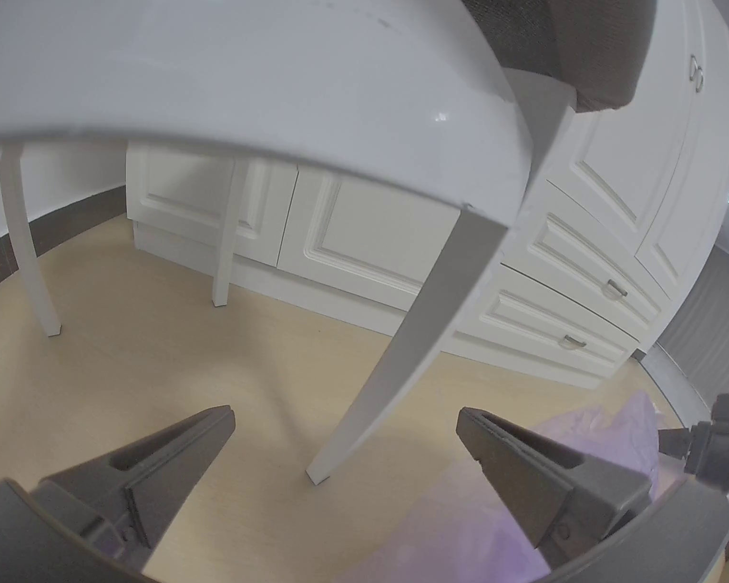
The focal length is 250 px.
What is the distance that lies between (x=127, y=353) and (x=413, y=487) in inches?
19.30

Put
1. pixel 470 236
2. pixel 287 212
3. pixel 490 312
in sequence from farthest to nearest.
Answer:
pixel 490 312 > pixel 287 212 > pixel 470 236

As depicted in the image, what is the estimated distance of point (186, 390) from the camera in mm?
292

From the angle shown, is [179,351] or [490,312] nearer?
[179,351]

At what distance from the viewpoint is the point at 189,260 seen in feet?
1.599

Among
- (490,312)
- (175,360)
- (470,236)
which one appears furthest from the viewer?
(490,312)

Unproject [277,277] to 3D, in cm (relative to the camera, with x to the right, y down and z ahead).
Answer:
(-18.7, -3.0, 50.9)

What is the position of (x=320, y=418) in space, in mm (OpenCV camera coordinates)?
(-65, 197, 352)

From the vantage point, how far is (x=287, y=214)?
1.393ft

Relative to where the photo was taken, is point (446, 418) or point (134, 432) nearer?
point (134, 432)

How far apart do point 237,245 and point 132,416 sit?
0.356 metres

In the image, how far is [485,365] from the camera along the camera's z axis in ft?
2.068

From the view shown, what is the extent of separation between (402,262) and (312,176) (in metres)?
0.230

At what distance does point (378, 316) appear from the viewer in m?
0.564

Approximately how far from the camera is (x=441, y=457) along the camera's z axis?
36.4 centimetres

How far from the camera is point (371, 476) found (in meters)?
0.302

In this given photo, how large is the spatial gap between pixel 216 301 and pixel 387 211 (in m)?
0.372

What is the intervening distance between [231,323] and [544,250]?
25.27 inches

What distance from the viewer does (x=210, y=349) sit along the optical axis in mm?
369

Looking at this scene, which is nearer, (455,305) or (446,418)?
(455,305)

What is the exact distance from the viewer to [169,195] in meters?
0.396

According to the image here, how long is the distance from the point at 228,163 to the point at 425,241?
39.0cm

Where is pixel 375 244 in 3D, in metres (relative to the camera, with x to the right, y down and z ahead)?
(0.021, -0.087, 0.456)
